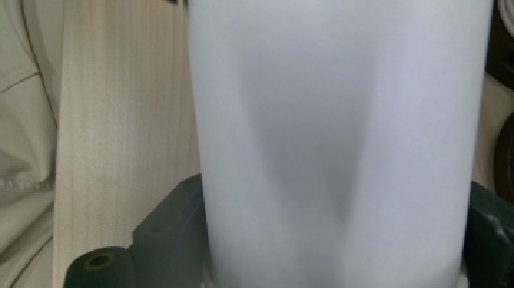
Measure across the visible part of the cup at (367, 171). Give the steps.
Actual size ≈ 5.7 cm
Endpoints: (201, 171), (471, 171)
Apparent size = 471 - 201 = 270 px
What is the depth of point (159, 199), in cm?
14.6
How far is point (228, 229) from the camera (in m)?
0.067
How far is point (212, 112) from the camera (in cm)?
6.1
